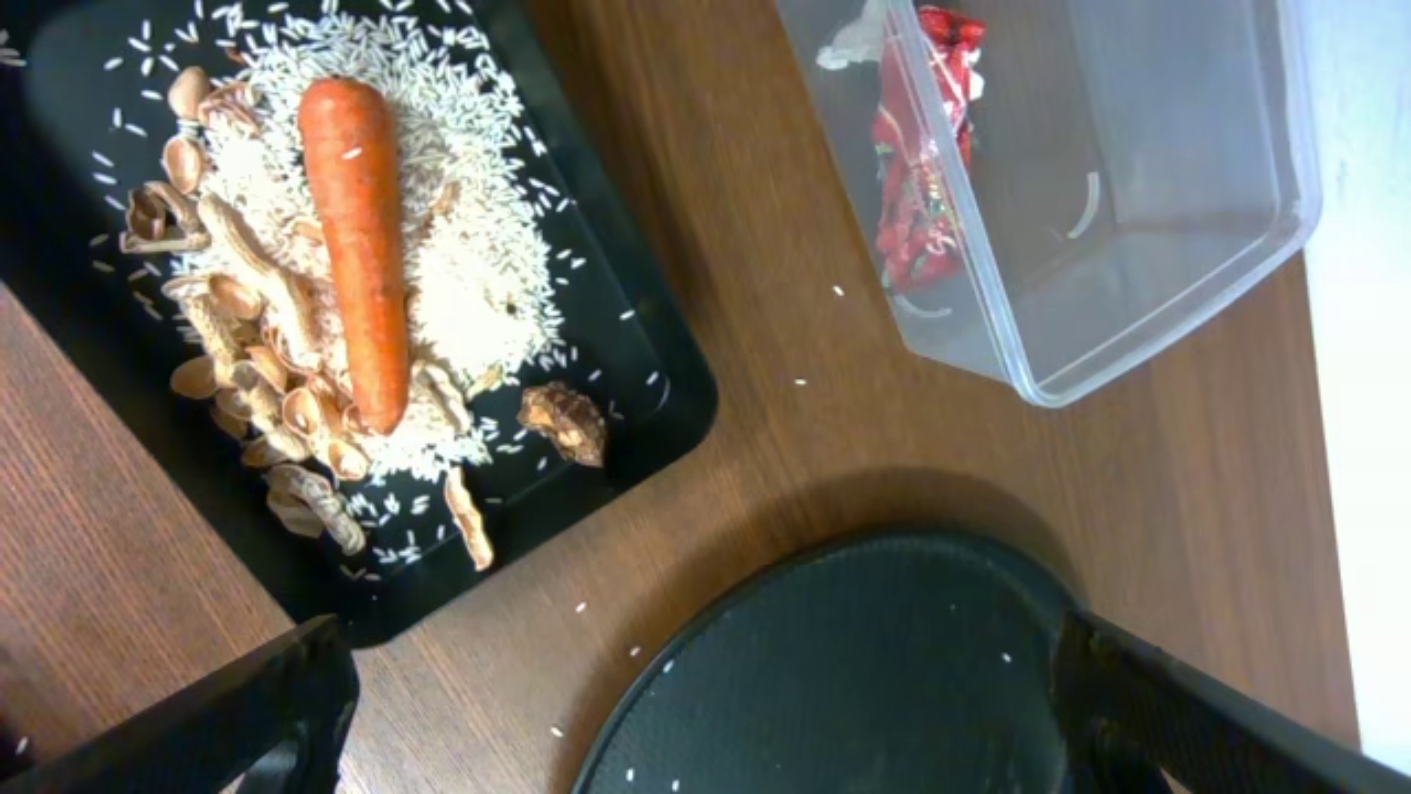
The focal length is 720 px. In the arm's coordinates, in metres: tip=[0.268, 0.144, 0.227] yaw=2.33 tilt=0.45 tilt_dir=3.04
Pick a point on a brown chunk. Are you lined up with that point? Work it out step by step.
Brown chunk: at (561, 415)
Where the gripper would land: (521, 389)
Gap right in the image ≈ 0.015 m
Gap up in the image ≈ -0.010 m
Image right, in the arm's axes = (cos(yaw), sin(yaw)) = (cos(2.33), sin(2.33)) = (-0.688, 0.725)
Image up, in the arm's axes = (-sin(yaw), cos(yaw)) = (-0.725, -0.688)
Move = gap right × image right + gap up × image up = 0.015 × (-0.688, 0.725) + (-0.010) × (-0.725, -0.688) = (-0.003, 0.018) m
New position = tip + move = (0.268, 0.144) + (-0.003, 0.018) = (0.265, 0.162) m
Length of the move = √((-0.003)² + 0.018²) = 0.018 m
Lined up (within 0.02 m)? 0.018 < 0.02, so yes
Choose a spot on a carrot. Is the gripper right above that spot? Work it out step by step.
Carrot: at (345, 117)
Where the gripper would land: (521, 389)
Gap right in the image ≈ -0.059 m
Gap up in the image ≈ 0.103 m
Image right, in the arm's axes = (cos(yaw), sin(yaw)) = (cos(2.33), sin(2.33)) = (-0.688, 0.725)
Image up, in the arm's axes = (-sin(yaw), cos(yaw)) = (-0.725, -0.688)
Move = gap right × image right + gap up × image up = -0.059 × (-0.688, 0.725) + 0.103 × (-0.725, -0.688) = (-0.034, -0.114) m
New position = tip + move = (0.268, 0.144) + (-0.034, -0.114) = (0.234, 0.030) m
Length of the move = √((-0.034)² + (-0.114)²) = 0.119 m
Lined up (within 0.02 m)? 0.119 ≥ 0.02, so no
